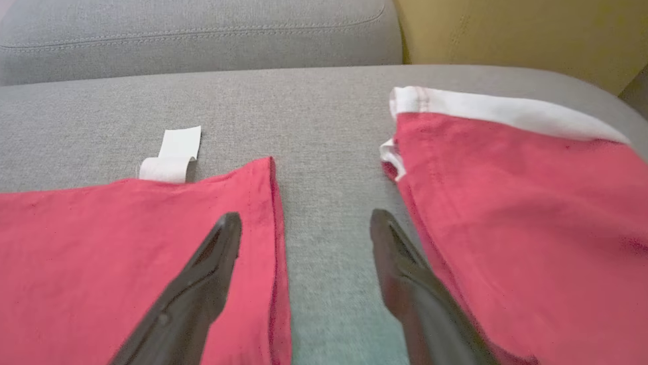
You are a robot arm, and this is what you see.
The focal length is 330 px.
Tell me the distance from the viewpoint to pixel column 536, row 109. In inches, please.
7.1 inches

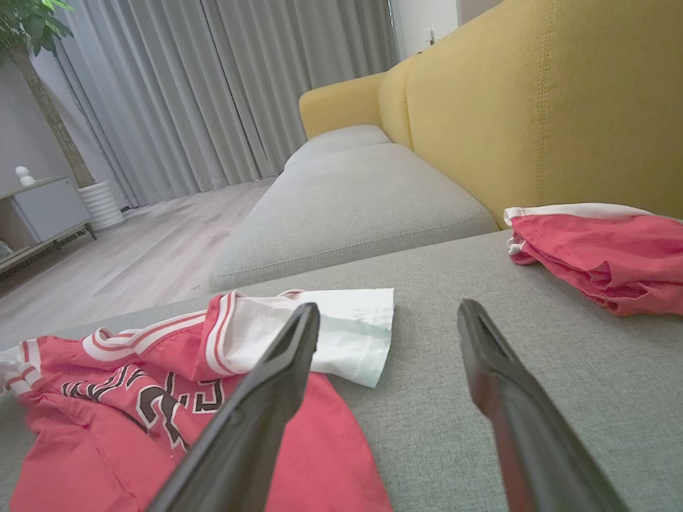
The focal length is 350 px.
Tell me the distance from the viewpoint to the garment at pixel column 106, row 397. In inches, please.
9.9 inches

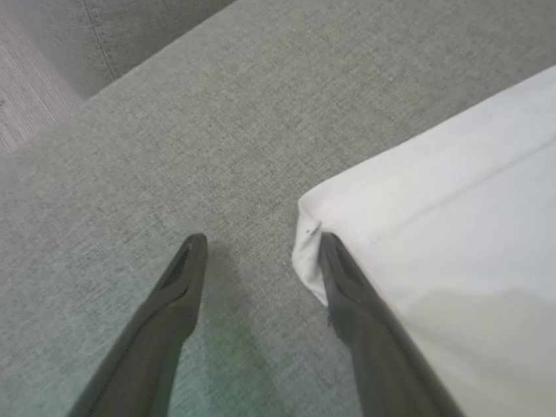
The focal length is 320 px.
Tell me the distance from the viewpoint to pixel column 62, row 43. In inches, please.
8.5 inches

